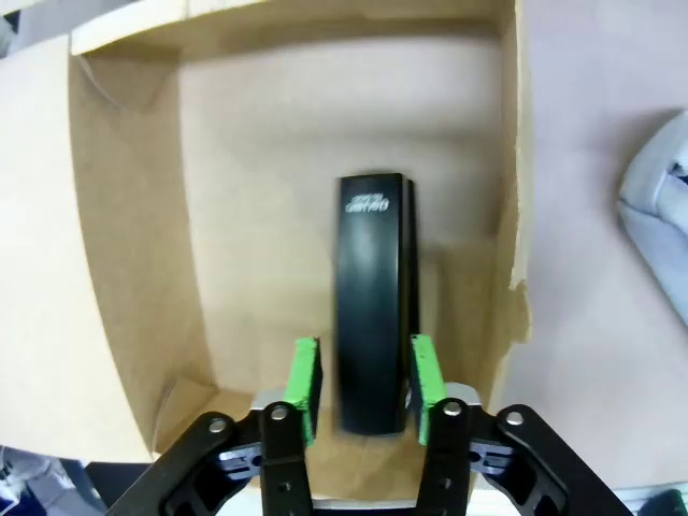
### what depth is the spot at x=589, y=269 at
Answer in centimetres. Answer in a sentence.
By my estimate, the spot at x=589, y=269 is 18 cm from the camera.

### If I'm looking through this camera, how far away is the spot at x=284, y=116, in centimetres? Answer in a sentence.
The spot at x=284, y=116 has a depth from the camera of 20 cm.

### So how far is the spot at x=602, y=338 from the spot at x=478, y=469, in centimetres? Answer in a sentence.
The distance separating the spot at x=602, y=338 and the spot at x=478, y=469 is roughly 15 cm.

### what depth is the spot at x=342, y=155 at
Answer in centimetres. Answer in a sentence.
Along the camera's viewing axis, the spot at x=342, y=155 is 20 cm out.

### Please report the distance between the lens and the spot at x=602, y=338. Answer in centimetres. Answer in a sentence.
The picture puts the spot at x=602, y=338 at a depth of 19 cm.

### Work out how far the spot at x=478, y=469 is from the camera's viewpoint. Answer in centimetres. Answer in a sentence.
The distance from the camera to the spot at x=478, y=469 is 10 cm.

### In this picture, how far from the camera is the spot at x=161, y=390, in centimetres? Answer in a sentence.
In this image, the depth of the spot at x=161, y=390 is roughly 21 cm.

